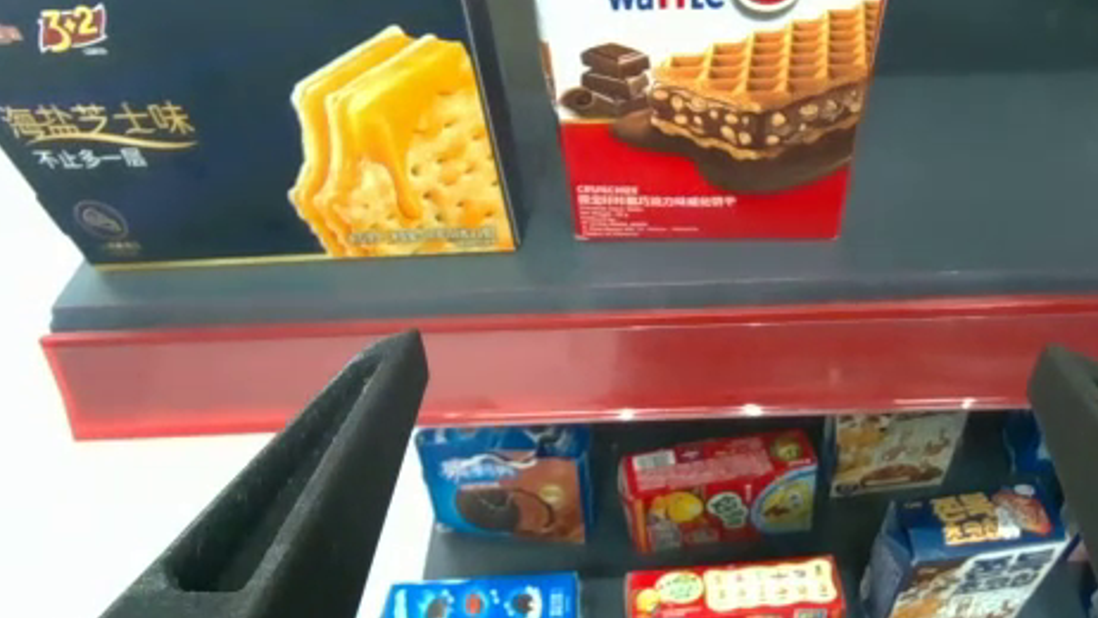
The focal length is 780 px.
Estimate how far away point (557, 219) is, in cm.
28.8
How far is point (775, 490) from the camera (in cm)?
57.5
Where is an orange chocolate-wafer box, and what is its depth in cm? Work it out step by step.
Location: (704, 62)
Edge pixels: (557, 104), (866, 104)
Size in the image = 866 - 557 = 309 px
Physical size ≈ 9.6 cm
Distance from the camera = focal length * physical size / size in the image = 780 * 9.6 / 309 = 24.2 cm
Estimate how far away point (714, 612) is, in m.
0.512
